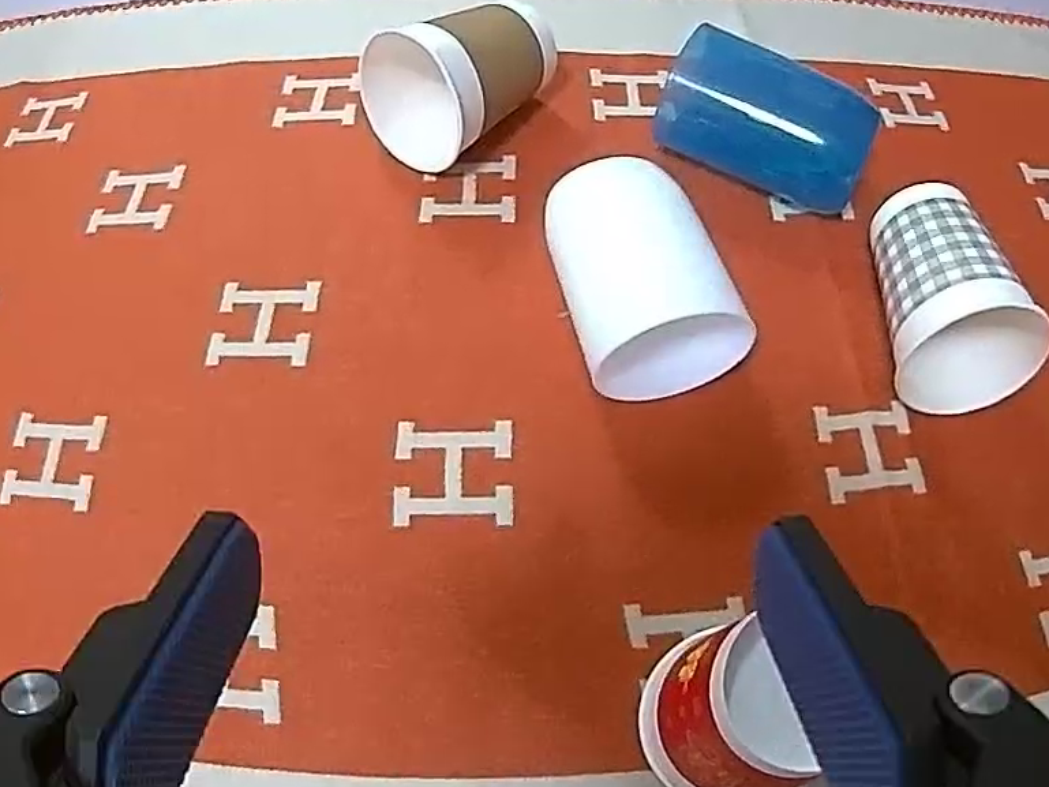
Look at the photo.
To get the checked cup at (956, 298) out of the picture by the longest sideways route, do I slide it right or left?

left

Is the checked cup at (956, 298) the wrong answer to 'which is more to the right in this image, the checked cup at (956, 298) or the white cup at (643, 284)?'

no

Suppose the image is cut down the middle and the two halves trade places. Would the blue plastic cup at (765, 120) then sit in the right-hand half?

no

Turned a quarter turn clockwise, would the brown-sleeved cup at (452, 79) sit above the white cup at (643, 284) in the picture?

yes

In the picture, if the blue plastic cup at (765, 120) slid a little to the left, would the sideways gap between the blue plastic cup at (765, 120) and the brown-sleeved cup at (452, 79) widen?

no

